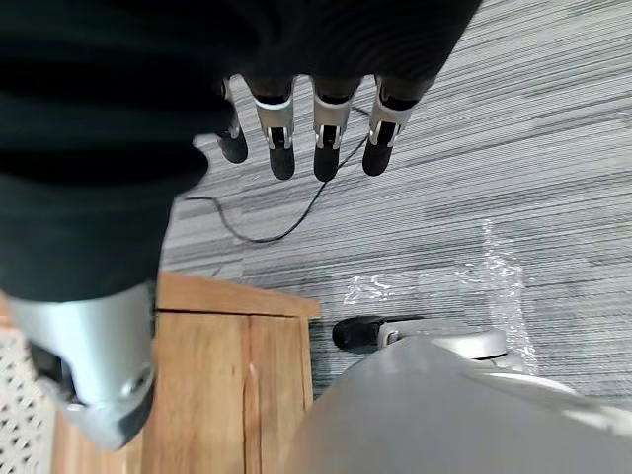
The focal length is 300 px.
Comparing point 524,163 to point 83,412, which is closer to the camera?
point 83,412

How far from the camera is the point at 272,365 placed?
438 mm

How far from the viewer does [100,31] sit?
39 mm

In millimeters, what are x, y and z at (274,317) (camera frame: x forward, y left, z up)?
(475, 54, -110)

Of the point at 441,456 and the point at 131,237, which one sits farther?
the point at 441,456

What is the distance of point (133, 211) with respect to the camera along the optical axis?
2.06 inches

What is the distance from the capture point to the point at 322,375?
0.645 meters

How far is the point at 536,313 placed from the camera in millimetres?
550

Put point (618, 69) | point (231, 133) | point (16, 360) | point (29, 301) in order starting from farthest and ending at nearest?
point (618, 69), point (16, 360), point (231, 133), point (29, 301)

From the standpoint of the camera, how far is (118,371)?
75mm

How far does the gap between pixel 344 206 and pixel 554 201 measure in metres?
0.419

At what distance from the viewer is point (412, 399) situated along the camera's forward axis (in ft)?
0.451

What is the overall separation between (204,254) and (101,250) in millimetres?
797

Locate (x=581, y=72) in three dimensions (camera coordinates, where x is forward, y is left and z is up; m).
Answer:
(0.616, -0.577, 0.373)

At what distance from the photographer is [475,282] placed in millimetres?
597

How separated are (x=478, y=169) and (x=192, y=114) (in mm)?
721

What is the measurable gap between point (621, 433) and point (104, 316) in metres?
0.168

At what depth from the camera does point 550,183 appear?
59.1 centimetres

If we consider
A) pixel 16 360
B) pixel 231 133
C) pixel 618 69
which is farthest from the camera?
pixel 618 69

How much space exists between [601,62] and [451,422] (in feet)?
2.872

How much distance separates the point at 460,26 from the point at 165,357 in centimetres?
29.6

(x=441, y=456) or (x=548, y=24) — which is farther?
(x=548, y=24)

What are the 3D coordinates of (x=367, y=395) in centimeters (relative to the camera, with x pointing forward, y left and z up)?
(15.0, -3.0, -7.4)
